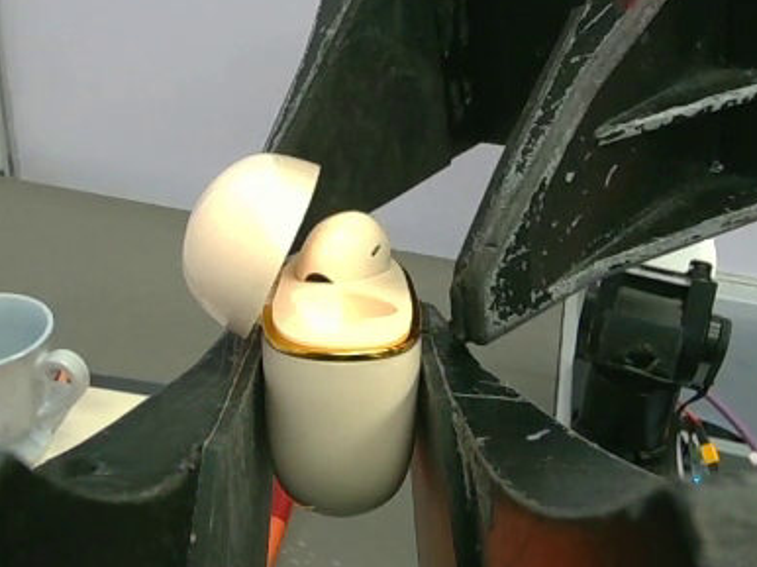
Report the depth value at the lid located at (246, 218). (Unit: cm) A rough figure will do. About 10 cm.
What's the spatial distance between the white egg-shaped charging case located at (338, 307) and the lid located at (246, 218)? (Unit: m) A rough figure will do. About 0.02 m.
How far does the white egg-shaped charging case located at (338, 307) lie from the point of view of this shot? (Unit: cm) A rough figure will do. About 11 cm.
